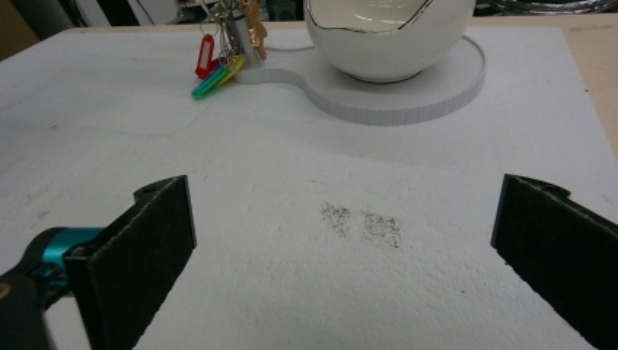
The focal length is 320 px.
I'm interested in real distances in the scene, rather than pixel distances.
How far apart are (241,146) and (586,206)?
234 mm

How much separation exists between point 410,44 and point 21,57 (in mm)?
632

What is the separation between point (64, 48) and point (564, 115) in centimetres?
68.4

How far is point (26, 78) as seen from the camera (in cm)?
45.4

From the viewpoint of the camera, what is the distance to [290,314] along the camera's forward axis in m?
0.160

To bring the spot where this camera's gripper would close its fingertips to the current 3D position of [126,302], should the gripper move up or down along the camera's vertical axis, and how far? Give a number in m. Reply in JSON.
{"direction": "down", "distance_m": 0.020}

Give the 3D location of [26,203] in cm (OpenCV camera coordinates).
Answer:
(-22.7, 2.3, 25.3)

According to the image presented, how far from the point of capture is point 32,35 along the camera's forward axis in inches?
59.28

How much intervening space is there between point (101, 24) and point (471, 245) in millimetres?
1619

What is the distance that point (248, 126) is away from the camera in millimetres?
283

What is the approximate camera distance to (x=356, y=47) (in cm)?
23.2

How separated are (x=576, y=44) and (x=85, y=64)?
2.029 ft

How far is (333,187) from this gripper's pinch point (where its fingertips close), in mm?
105

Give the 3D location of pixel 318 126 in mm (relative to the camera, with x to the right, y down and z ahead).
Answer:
(8, -41, 268)

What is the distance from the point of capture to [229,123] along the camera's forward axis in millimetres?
291

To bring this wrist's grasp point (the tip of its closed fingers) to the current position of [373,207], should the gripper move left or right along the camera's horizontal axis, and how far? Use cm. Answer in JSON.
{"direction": "right", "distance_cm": 3.2}

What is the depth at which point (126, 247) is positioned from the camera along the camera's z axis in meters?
0.065

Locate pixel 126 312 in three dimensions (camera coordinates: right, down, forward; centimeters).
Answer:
(-3.7, 2.8, 6.4)

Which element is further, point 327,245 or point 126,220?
point 327,245

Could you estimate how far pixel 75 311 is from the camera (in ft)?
0.587

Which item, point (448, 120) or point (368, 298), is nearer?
point (368, 298)

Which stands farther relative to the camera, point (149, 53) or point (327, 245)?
point (149, 53)

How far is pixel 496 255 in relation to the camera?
0.166 m

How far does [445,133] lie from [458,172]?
42 mm

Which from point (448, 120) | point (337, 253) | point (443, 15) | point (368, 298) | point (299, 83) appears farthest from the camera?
point (299, 83)

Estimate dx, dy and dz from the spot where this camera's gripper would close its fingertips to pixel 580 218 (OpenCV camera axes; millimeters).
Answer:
(44, 2, -51)

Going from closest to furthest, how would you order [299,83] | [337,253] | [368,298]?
[368,298]
[337,253]
[299,83]
